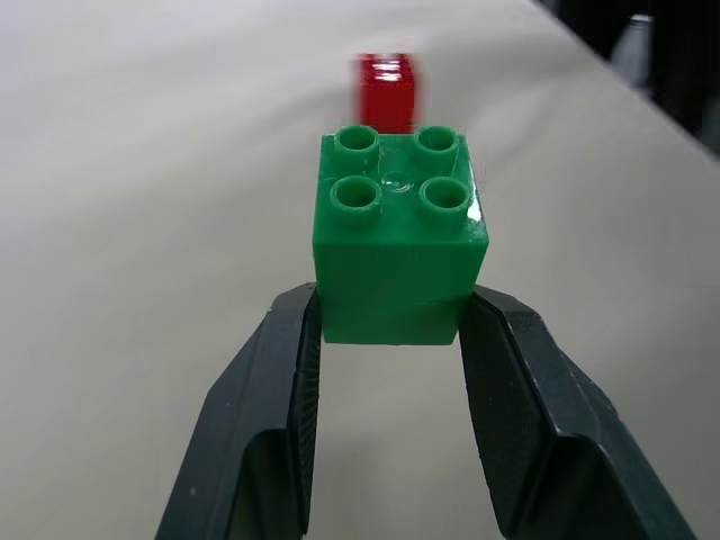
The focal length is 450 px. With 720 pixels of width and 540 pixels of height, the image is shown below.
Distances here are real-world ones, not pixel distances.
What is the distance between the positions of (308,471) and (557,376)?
40 mm

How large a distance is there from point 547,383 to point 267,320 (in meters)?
0.047

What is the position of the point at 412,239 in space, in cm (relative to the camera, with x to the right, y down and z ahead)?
(1.0, -0.6, 8.4)

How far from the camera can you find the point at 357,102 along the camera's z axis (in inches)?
11.20

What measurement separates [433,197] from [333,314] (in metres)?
0.033

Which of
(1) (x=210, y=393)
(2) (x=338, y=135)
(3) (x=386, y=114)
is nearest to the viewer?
(1) (x=210, y=393)

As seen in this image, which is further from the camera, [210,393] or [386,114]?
[386,114]

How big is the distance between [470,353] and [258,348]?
44 mm

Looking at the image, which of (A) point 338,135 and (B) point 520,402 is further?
(A) point 338,135

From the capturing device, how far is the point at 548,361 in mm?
67

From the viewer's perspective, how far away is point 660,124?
0.873 feet

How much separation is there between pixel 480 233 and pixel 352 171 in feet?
0.098

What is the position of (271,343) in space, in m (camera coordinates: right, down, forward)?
(-0.014, 0.012, 0.073)

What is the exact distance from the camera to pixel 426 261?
86mm

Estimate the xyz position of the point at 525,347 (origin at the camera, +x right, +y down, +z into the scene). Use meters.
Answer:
(0.026, 0.012, 0.070)

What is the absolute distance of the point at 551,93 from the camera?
0.295m

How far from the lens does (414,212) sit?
88 mm

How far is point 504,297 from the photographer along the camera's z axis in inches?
3.53

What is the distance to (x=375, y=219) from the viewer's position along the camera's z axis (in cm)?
8.5

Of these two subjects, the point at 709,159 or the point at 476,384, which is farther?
the point at 709,159

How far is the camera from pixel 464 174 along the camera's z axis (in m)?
0.093

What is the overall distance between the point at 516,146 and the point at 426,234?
7.48 inches

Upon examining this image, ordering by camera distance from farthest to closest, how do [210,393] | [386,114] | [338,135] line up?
[386,114] → [338,135] → [210,393]
